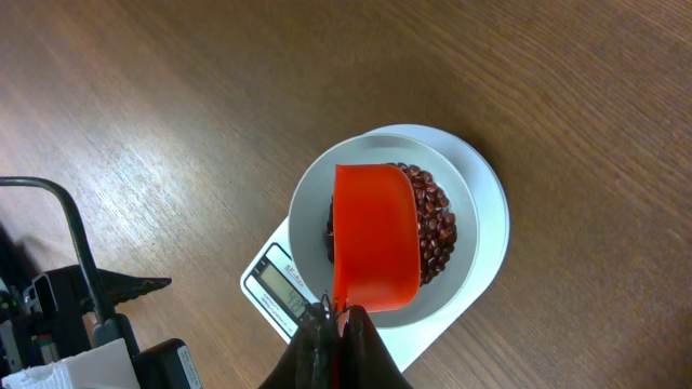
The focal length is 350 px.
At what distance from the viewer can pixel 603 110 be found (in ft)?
0.846

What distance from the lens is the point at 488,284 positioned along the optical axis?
10.05 inches

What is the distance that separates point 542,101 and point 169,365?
11.80 inches

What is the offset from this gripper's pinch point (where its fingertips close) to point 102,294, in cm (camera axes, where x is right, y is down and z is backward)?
(-11.3, 1.3, -6.9)

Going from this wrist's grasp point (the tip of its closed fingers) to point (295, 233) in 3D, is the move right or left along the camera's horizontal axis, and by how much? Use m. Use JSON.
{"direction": "left", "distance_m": 0.032}

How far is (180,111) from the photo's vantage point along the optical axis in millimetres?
375

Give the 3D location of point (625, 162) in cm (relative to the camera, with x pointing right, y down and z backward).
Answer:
(20.5, -2.3, -25.2)

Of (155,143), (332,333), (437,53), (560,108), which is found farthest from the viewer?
(155,143)

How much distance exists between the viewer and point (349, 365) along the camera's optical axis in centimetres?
6.3

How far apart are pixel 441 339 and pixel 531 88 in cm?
21.2

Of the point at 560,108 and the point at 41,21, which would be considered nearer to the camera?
the point at 560,108

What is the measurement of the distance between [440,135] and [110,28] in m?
0.411

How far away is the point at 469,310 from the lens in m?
0.277

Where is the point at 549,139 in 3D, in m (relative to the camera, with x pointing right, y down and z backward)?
(0.159, -0.041, -0.267)

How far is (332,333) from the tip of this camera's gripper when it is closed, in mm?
21

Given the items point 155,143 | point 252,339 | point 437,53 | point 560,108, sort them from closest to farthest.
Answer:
point 560,108, point 437,53, point 252,339, point 155,143

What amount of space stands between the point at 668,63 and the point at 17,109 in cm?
68.9

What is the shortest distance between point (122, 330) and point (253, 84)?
0.844 feet

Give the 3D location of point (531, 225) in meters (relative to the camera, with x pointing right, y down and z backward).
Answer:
(0.144, 0.024, -0.268)

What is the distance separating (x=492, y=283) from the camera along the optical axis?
0.274 metres

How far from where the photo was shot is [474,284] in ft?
0.805

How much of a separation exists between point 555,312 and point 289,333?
21.3 centimetres

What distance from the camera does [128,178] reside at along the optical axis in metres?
0.391

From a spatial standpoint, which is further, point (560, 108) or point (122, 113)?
point (122, 113)

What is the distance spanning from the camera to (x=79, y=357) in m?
0.137

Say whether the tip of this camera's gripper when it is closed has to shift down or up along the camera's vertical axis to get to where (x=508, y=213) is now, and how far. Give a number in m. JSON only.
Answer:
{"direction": "up", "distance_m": 0.021}

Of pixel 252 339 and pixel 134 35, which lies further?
pixel 134 35
